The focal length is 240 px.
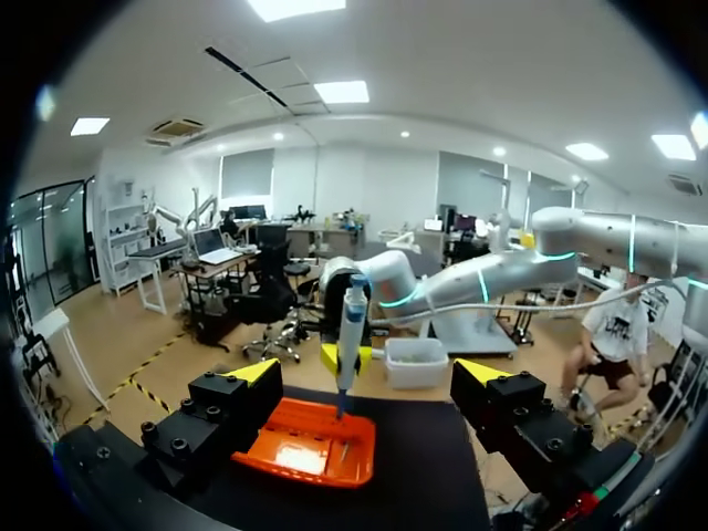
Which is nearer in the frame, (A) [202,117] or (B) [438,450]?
(B) [438,450]

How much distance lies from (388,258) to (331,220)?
3.609 metres

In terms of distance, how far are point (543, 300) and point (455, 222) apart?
2.392m

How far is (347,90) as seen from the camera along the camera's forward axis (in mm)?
2064

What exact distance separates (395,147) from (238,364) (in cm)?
473.3

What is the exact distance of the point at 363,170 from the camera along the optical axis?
15.001ft

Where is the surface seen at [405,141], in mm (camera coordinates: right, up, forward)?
(776, 2632, 3957)

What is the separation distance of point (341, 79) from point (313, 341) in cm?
273.6

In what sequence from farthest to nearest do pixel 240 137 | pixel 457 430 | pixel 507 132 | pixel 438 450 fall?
pixel 240 137
pixel 507 132
pixel 457 430
pixel 438 450

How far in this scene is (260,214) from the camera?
4.959 meters

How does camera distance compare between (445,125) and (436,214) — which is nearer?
(445,125)

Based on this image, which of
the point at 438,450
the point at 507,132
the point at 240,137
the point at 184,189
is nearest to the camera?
the point at 438,450

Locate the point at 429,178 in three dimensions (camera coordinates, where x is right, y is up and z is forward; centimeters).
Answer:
(137.3, 209.6, 456.9)

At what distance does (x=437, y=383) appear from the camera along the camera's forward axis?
149.1 centimetres

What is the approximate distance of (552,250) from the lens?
0.357 metres

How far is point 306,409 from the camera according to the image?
0.400m

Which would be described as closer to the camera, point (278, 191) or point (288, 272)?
point (288, 272)

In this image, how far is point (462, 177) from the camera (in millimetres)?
4562

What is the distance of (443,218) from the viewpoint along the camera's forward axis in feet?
15.622

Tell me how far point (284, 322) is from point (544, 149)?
183.68 inches

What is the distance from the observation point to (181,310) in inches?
86.96

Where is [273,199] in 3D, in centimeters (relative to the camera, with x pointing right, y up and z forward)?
(-212.0, 179.3, 495.0)

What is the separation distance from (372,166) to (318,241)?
209.8 centimetres
